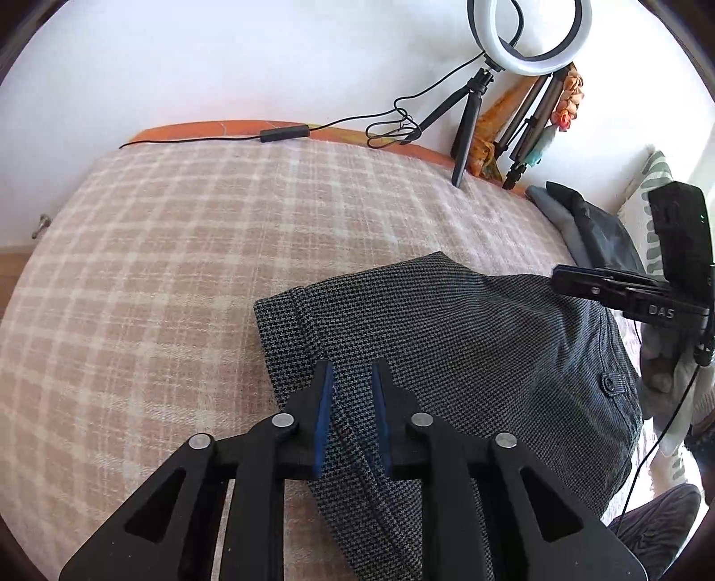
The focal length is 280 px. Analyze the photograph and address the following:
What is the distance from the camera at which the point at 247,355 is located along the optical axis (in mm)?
157

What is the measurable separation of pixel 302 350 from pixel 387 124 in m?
0.445

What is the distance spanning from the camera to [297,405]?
85 mm

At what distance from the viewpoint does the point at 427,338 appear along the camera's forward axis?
0.168 meters

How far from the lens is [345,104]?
15.04 inches

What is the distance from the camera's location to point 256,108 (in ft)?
1.198

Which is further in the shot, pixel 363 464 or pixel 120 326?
pixel 120 326

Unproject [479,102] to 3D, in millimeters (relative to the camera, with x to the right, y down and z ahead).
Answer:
(196, -301, 313)

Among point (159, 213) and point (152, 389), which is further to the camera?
point (159, 213)

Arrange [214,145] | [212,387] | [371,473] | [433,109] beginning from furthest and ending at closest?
1. [433,109]
2. [214,145]
3. [212,387]
4. [371,473]

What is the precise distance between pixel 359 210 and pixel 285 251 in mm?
94

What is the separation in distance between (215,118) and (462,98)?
41.8 cm

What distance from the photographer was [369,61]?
0.316m

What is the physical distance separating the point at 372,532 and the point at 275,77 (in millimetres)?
531

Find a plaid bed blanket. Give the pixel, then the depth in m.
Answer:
(178, 250), 0.188 m

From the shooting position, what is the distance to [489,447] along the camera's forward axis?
6.3 cm

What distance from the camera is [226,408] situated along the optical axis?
0.443 feet

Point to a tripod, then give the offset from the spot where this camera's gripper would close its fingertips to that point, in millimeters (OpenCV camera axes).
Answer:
(468, 120), offset (177, -304, 199)

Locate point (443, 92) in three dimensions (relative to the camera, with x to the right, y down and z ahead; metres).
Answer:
(0.157, -0.356, 0.362)
